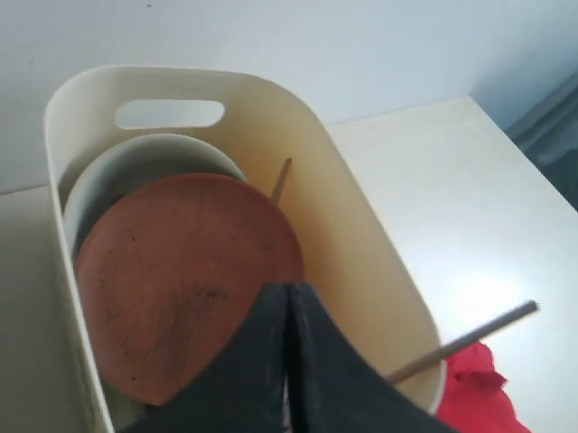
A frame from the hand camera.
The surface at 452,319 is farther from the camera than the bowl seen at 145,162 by 158 mm.
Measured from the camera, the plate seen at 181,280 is 286 mm away.
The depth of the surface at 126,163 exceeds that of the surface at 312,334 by 201 mm.
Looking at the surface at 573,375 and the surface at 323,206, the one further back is the surface at 573,375.
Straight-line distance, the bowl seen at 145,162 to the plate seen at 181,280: 82 mm.
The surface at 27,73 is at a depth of 263 mm.
